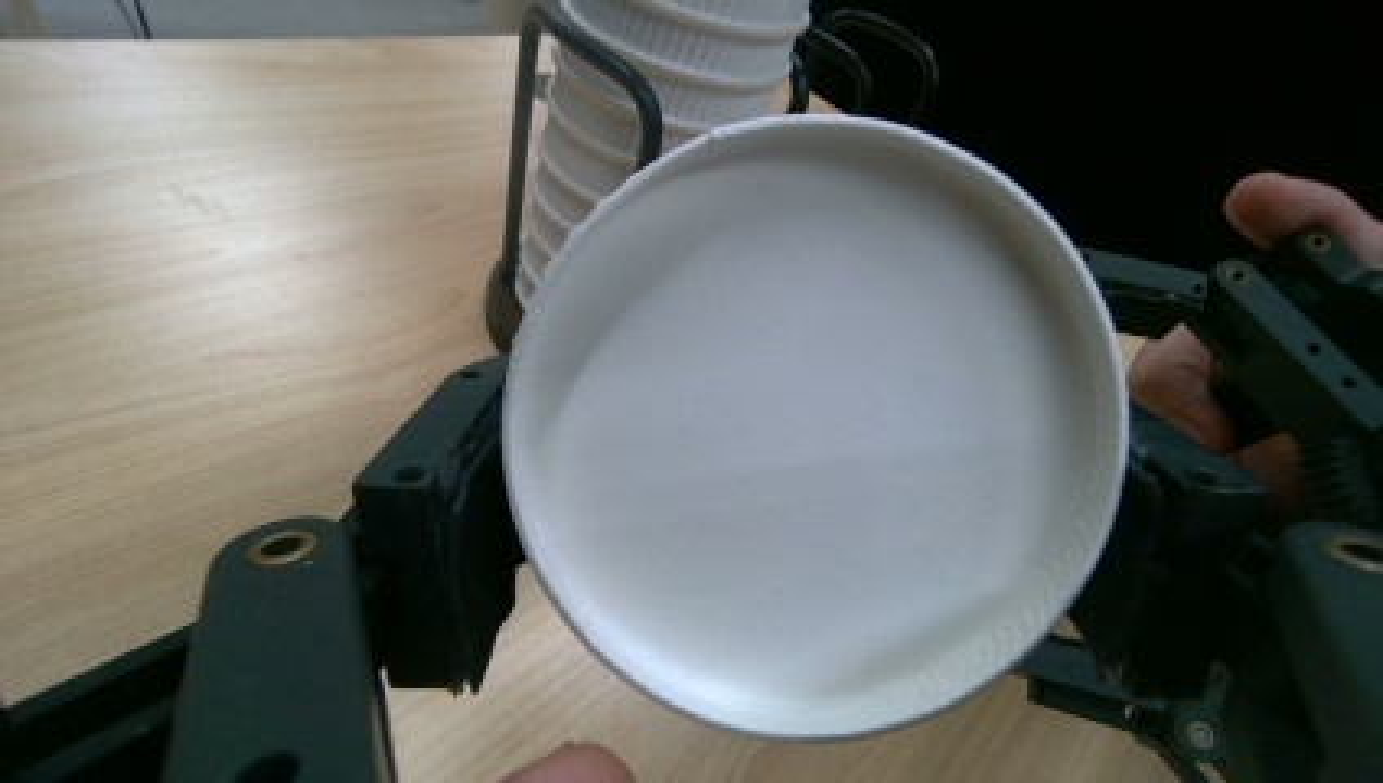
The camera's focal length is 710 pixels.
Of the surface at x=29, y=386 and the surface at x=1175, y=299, the surface at x=29, y=386 is lower.
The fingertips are 13.0 cm off the table.
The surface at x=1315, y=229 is 15.8 cm above the table.
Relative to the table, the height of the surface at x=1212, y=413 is 11.6 cm.
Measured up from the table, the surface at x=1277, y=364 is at 13.6 cm.
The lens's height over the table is 20.3 cm.
